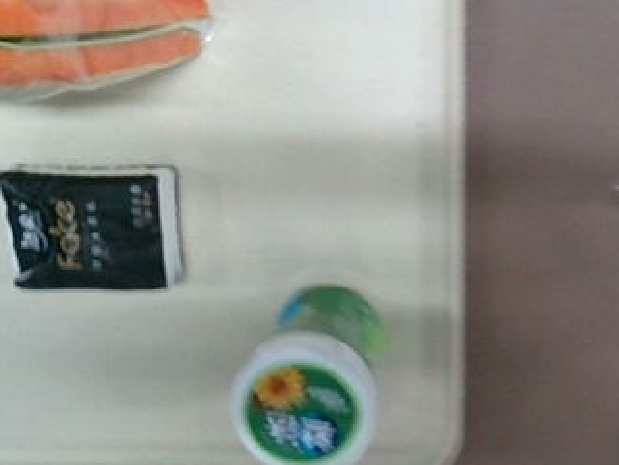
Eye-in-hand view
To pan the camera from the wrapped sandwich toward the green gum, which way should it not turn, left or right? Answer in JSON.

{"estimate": "left"}

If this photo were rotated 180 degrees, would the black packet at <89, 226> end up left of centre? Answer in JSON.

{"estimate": "no"}

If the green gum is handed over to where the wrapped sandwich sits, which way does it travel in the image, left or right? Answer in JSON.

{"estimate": "left"}

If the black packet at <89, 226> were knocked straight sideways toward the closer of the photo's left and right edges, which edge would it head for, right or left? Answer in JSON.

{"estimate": "left"}

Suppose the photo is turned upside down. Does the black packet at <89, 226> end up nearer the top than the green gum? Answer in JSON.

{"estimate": "no"}

